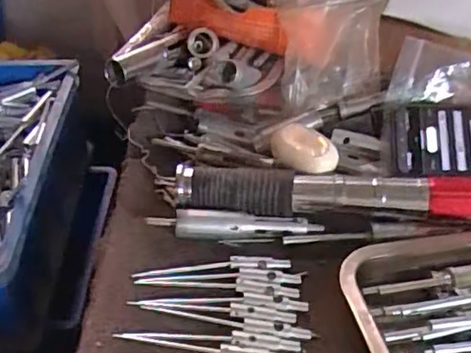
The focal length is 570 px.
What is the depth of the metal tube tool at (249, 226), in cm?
49.6
